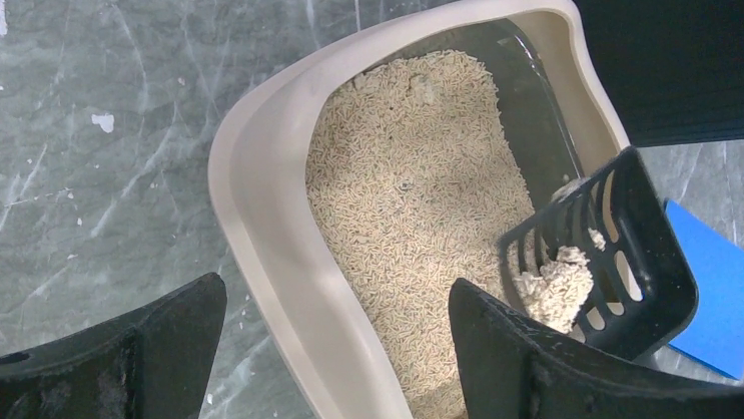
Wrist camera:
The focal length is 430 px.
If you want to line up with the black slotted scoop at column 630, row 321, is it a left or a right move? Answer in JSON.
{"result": "right"}

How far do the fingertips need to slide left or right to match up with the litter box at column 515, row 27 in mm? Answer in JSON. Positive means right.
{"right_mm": 118}

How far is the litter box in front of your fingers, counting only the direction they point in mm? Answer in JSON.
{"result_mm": 221}

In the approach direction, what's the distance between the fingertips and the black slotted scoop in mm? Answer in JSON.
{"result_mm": 41}

